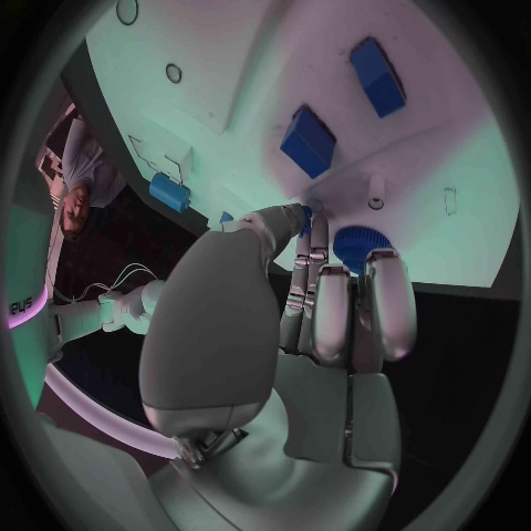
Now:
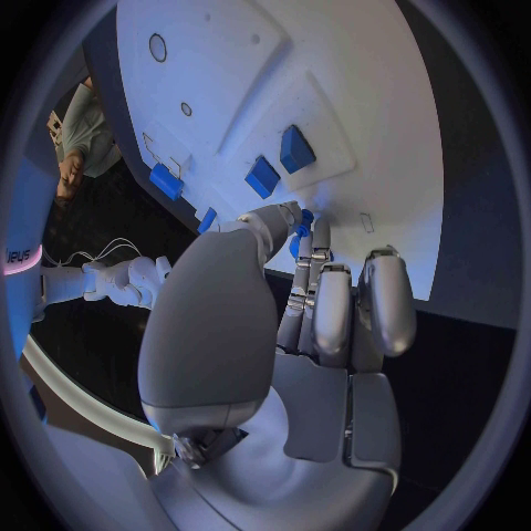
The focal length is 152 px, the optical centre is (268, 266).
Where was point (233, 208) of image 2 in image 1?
[255, 207]
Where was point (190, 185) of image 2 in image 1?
[197, 190]
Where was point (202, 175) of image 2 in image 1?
[210, 172]
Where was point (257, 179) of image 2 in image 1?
[307, 143]
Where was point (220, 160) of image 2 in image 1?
[232, 142]
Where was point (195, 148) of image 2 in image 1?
[195, 136]
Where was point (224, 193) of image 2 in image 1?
[240, 189]
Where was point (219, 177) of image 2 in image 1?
[232, 168]
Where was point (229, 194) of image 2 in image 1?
[248, 189]
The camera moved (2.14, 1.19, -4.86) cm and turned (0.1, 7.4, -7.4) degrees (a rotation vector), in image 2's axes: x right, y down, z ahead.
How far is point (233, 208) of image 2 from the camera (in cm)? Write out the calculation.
In image 1: (255, 207)
Lens distortion: too large to triangulate
Estimated depth ≈ 21.9 cm
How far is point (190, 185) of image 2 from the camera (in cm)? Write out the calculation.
In image 1: (197, 190)
Lens distortion: too large to triangulate
Estimated depth ≈ 23.3 cm
